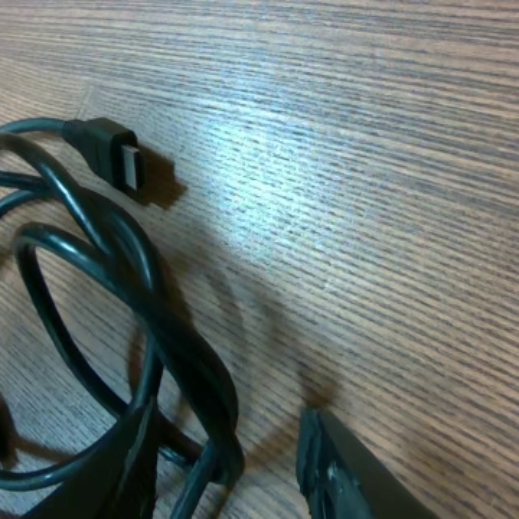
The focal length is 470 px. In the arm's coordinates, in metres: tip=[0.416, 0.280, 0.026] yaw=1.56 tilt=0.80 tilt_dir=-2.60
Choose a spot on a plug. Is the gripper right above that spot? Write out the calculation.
Plug: pixel (103, 142)
Where the gripper would land: (299, 415)
Error right in the image ≈ -0.064 m
Error up in the image ≈ 0.087 m
Image right, in the arm's axes = (cos(yaw), sin(yaw)) = (cos(1.56), sin(1.56)) = (0.011, 1.000)
Image up, in the arm's axes = (-sin(yaw), cos(yaw)) = (-1.000, 0.011)
Move = error right · image right + error up · image up = -0.064 · (0.011, 1.000) + 0.087 · (-1.000, 0.011) = (-0.088, -0.063) m
New position = tip + move = (0.416, 0.280) + (-0.088, -0.063) = (0.328, 0.217) m
Distance to move = √((-0.088)² + (-0.063)²) = 0.108 m
Lined up (within 0.02 m)? 0.108 ≥ 0.02, so no
